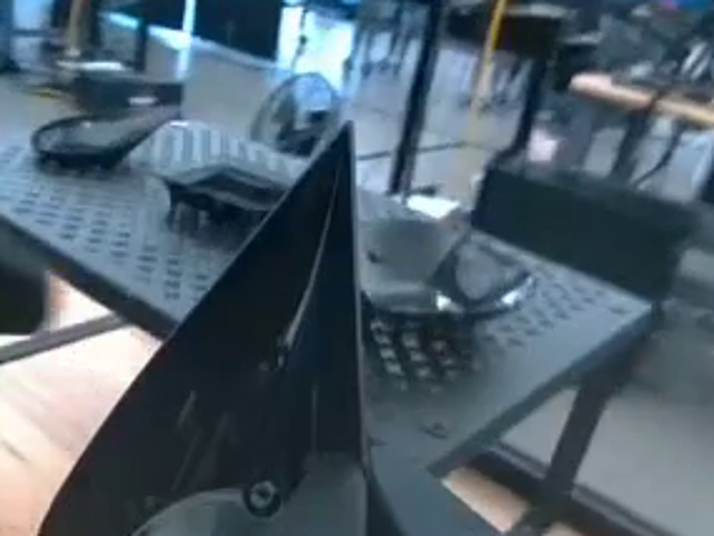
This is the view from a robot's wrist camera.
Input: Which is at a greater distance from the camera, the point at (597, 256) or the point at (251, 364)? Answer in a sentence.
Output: Given the point at (597, 256) and the point at (251, 364), the farther one from the lens is the point at (597, 256).
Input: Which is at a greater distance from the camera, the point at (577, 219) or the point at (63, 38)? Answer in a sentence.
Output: Given the point at (577, 219) and the point at (63, 38), the farther one from the lens is the point at (63, 38).
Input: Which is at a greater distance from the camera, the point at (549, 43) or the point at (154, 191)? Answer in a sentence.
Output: Given the point at (549, 43) and the point at (154, 191), the farther one from the lens is the point at (549, 43).
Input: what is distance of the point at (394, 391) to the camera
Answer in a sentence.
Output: The range from the camera to the point at (394, 391) is 0.27 metres.
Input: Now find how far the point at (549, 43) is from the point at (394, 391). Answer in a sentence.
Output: Taking depth into account, the point at (394, 391) and the point at (549, 43) are 2.74 metres apart.
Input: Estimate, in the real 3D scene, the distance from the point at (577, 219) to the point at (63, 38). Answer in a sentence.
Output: Taking depth into account, the point at (577, 219) and the point at (63, 38) are 3.12 metres apart.
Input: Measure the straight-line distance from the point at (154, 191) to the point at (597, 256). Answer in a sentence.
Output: The 3D distance between the point at (154, 191) and the point at (597, 256) comes to 2.11 metres.
